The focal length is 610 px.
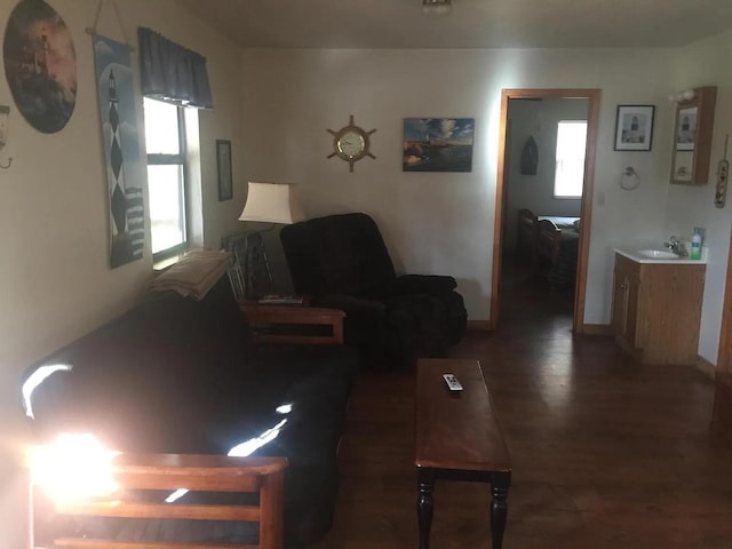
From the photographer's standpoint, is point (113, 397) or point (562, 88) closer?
point (113, 397)

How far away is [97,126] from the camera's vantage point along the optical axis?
250 centimetres

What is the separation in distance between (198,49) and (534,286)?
4.62m

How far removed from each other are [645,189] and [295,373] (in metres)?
3.47

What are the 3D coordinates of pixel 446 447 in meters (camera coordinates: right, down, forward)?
(0.28, 0.60, 2.11)

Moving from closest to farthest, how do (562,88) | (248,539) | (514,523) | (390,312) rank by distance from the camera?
(248,539)
(514,523)
(390,312)
(562,88)

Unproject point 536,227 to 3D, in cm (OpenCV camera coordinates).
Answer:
(210, -58, 745)

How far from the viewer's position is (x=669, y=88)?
4.77 meters

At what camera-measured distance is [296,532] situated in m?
2.04

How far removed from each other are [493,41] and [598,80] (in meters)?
0.96

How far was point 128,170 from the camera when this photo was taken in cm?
278

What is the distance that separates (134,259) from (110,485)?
1.35m

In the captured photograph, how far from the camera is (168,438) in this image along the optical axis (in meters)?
2.13

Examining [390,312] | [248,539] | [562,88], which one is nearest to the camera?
[248,539]

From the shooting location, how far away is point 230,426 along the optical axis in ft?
7.99

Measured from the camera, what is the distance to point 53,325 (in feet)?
7.14

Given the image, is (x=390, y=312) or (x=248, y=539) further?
(x=390, y=312)

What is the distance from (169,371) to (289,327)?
63.4 inches

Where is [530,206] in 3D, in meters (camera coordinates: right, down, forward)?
(2.37, -0.98, 8.76)

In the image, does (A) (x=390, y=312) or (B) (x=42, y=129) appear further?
(A) (x=390, y=312)

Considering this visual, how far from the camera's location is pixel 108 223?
2590mm

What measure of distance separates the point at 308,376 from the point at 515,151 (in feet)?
21.7

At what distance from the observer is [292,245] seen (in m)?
4.16
